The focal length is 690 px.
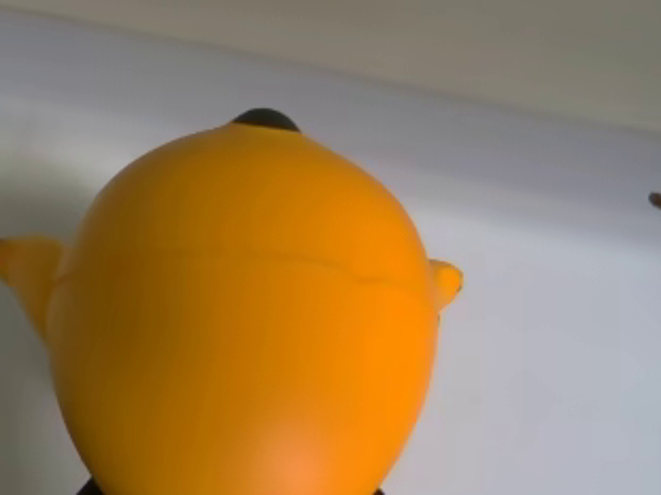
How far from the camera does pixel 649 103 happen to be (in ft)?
1.022

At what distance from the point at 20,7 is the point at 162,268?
0.245 m

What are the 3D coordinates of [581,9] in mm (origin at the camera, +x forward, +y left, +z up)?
(270, -88, 85)

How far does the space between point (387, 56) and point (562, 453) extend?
16.1 cm

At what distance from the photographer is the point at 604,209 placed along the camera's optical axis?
295mm

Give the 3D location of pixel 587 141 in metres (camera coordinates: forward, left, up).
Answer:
(0.313, -0.105, 0.044)

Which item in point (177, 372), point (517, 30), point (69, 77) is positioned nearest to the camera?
point (177, 372)

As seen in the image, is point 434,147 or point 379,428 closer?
point 379,428

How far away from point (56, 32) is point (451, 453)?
0.215 m

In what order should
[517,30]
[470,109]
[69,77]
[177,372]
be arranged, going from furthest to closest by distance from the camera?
[470,109] > [517,30] > [69,77] > [177,372]

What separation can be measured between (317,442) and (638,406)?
0.700 ft

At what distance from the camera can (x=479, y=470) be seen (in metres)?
0.224

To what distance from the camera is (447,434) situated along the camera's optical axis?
227mm

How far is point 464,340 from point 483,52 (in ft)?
0.385

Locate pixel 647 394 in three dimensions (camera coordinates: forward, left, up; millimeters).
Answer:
(257, -105, -50)

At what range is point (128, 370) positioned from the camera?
69 mm

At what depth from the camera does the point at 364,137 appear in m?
0.280

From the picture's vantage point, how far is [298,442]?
0.068m

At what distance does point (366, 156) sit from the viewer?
0.276 meters

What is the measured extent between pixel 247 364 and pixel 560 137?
0.268m

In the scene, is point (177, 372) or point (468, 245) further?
point (468, 245)

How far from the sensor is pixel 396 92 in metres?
0.298

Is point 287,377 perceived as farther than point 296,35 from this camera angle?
No
